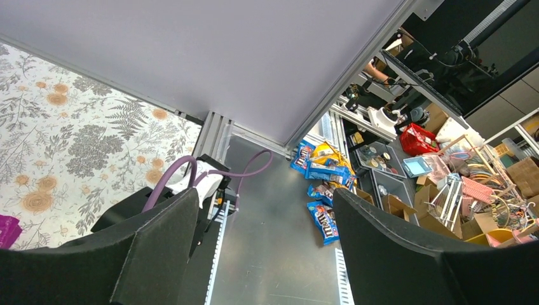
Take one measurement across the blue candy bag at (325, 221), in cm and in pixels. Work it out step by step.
Real size ≈ 12.7 cm
Edges: (316, 201), (334, 241)
Size in the image = √((334 - 316)² + (241 - 201)²) = 44 px
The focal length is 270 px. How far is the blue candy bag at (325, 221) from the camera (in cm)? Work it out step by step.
Distance = focal length · real size / size in the image = 270 · 12.7 / 44 = 77.9 cm
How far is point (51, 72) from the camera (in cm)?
69.7
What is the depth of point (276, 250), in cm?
69.2
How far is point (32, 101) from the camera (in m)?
0.624
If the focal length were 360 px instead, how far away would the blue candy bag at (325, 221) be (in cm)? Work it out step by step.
Distance = focal length · real size / size in the image = 360 · 12.7 / 44 = 103.9 cm
